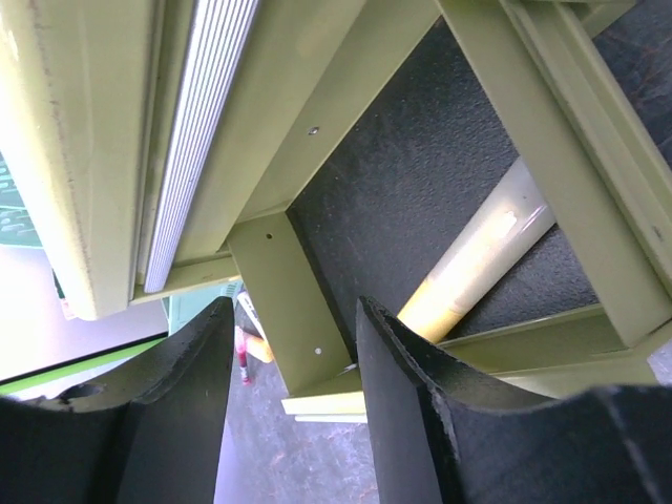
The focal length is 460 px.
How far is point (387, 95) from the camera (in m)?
0.217
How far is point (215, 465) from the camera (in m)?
0.112
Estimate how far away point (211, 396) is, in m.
0.104
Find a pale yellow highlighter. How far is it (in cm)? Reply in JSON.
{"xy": [476, 257], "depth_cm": 17.9}
